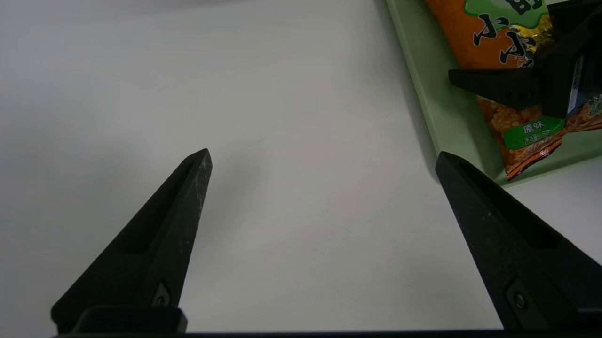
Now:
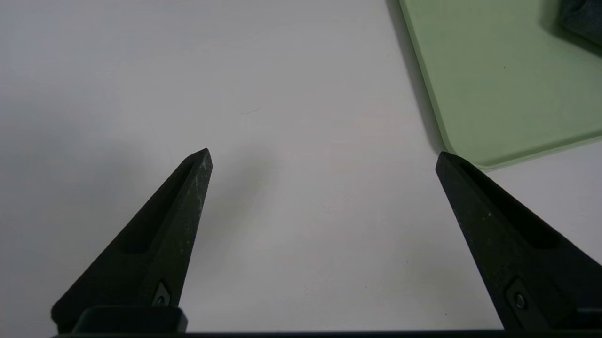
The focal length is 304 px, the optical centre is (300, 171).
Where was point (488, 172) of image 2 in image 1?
hidden
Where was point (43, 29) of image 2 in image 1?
[54, 68]
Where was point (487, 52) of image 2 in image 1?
hidden
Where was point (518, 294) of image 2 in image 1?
on the gripper
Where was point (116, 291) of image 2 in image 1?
on the gripper
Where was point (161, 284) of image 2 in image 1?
on the gripper
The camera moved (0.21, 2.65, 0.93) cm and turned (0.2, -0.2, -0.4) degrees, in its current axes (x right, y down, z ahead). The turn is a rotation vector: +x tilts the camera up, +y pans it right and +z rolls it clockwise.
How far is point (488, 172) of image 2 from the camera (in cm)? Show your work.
In image 1: hidden, so can't triangulate
Depth ≈ 26.2 cm
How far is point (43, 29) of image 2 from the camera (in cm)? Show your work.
In image 1: (54, 68)
Lens distortion: small
Corrected for the turn = (54, 68) rotated by (-0.2, 0.2, 0.4) degrees = (57, 68)
Disparity in y = 68 - 29 = 39 px
Pixels from centre = 68 - 171 = -103 px
Depth = (focal length × move down - pixels from centre × move ahead) / disparity = (304 × 2.65 - (-103) × 0.93) / 39 = (805.6 - (-95.79)) / 39 = 901.39 / 39 = 23.1 cm
